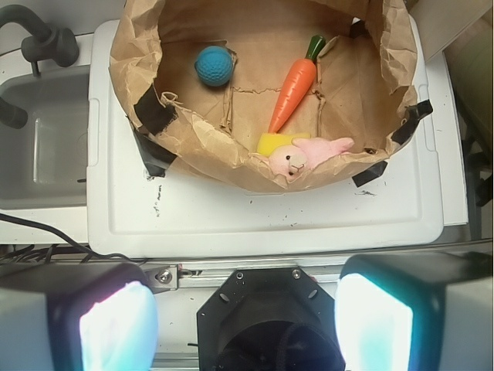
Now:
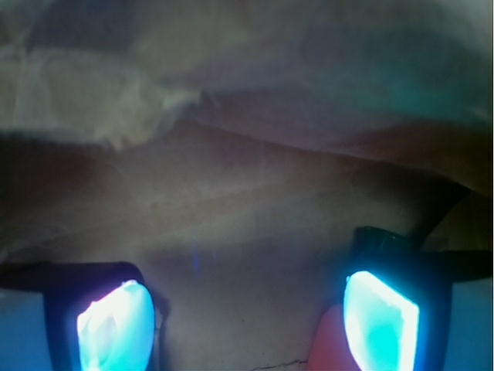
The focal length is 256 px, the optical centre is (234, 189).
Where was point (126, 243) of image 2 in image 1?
[219, 30]
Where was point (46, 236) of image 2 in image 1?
[190, 23]
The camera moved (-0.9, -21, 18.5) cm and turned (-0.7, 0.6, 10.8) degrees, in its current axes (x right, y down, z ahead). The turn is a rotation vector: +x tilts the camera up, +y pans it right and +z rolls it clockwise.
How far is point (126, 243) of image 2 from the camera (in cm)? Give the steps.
In image 1: (219, 30)
Lens distortion: small
With the camera's turn undone = (219, 30) rotated by (0.7, -0.6, -10.8) degrees = (186, 31)
Shift in y = 31 - 243 = -212 px
Pixels from centre = 31 - 189 = -158 px
Depth = (focal length · move down - pixels from centre · move ahead) / shift = (256 · (-21) - (-158) · 18.5) / (-212) = (-5376 - (-2923)) / (-212) = -2453 / (-212) = 11.6 cm
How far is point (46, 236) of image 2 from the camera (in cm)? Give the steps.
In image 1: (190, 23)
Lens distortion: too large to triangulate
Depth by eye ≈ 10.8 cm
